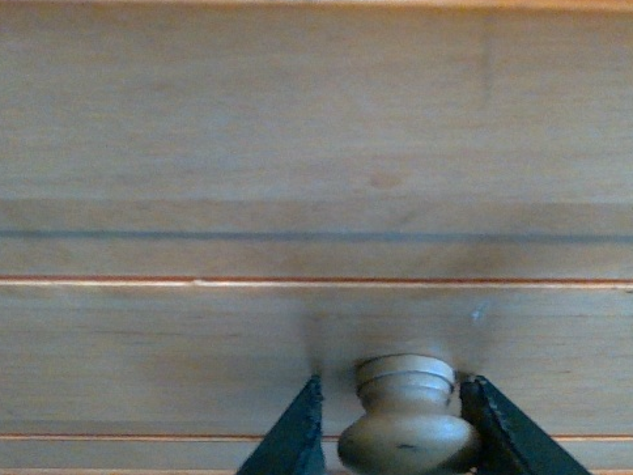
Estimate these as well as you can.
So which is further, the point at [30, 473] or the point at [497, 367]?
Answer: The point at [30, 473].
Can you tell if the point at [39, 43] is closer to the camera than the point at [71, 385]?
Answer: Yes.
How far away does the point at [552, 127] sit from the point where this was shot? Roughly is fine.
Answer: Roughly 5 cm.
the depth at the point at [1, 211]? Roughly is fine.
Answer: Roughly 6 cm.
